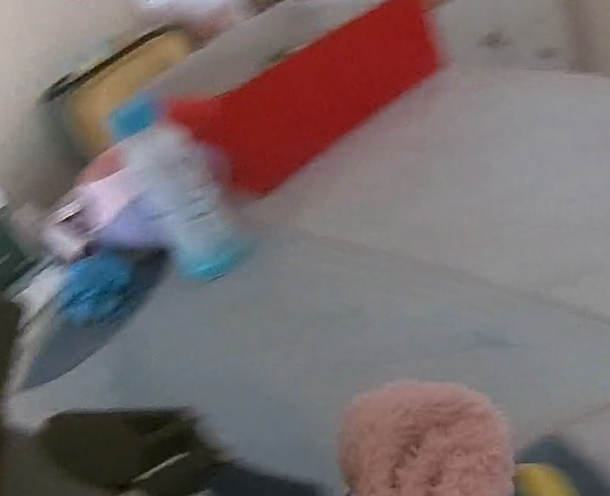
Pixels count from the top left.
Farther one, the red box at 319,89 or point 317,327? Return JSON. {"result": "red box at 319,89"}
Point 181,302 vs point 331,6: is the first one farther from the camera? Return JSON. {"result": false}
Which is farther out, point 145,297 or point 471,346? Return JSON. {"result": "point 145,297"}
Kindly provide the distance between the red box at 319,89 and point 214,374. Report lengths in mm. Return JSON. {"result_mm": 310}
What's the distance to point 214,374 from the camera position (mm)? Return JSON. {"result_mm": 433}
From where this photo was taken, how far away is point 524,184 (mm)? Return JSON. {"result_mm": 466}
Between point 524,184 and point 317,327, what's the distance (mm)? Return JSON. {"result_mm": 198}
